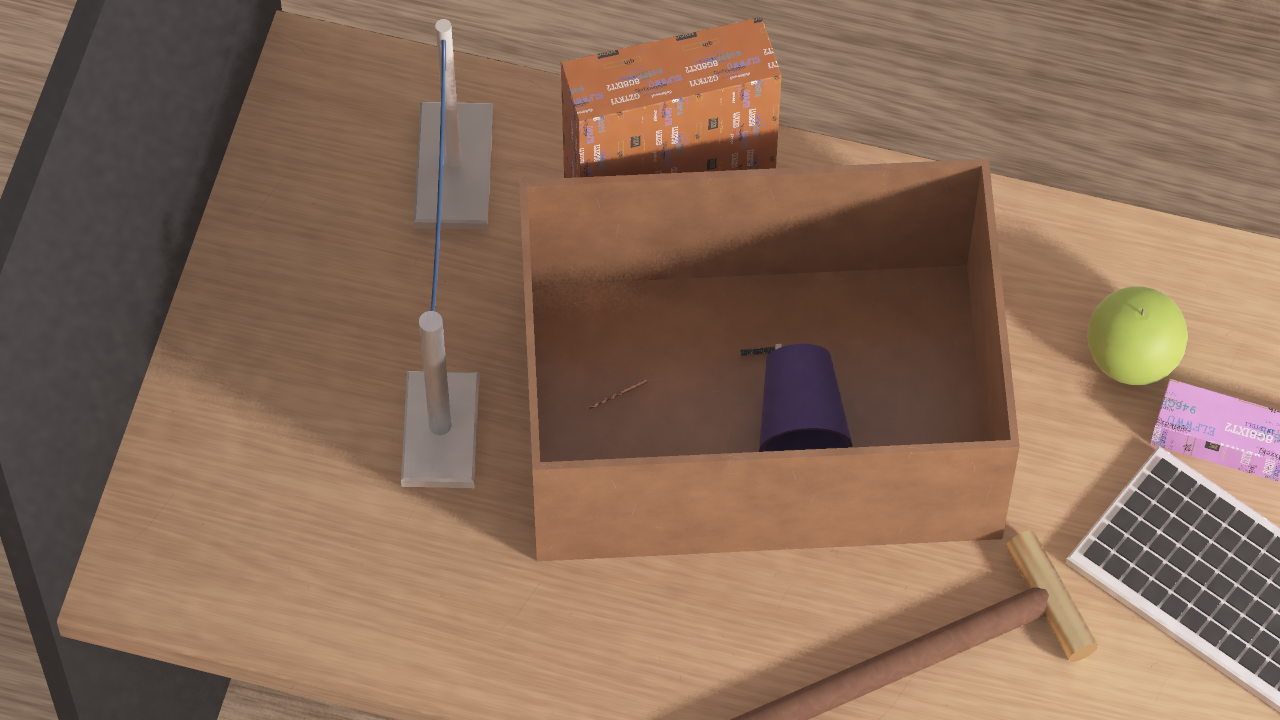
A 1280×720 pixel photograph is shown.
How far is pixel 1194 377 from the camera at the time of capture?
3464mm

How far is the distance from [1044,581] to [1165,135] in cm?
115.7

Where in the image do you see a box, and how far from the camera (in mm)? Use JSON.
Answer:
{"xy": [674, 105], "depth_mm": 3331}

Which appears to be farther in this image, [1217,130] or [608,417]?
[1217,130]

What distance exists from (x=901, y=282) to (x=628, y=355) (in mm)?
240

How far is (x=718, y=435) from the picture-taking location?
343.5cm

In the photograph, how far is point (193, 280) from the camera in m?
3.50

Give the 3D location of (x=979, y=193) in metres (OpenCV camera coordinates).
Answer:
(0.276, -0.136, 3.388)

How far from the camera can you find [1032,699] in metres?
3.33

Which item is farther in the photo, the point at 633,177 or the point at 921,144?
the point at 921,144

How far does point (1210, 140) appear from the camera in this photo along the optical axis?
14.438 ft

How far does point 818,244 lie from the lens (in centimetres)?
346.3

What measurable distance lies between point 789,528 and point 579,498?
18.4 cm

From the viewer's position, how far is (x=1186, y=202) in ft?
14.32

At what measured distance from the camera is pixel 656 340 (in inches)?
136.84

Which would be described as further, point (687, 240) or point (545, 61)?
point (545, 61)

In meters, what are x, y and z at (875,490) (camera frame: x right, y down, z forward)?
(0.187, 0.103, 3.300)

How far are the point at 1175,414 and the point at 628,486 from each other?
18.56 inches
